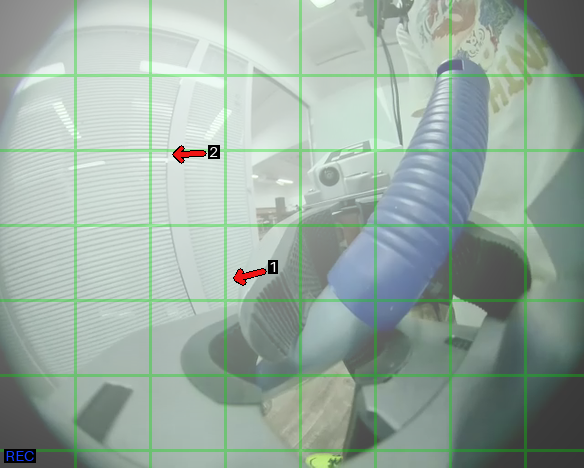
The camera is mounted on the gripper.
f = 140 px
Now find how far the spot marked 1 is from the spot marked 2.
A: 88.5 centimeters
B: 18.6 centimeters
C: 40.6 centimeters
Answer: A
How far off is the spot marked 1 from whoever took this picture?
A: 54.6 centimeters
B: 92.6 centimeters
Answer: B
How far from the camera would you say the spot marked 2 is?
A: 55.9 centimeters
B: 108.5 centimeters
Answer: A
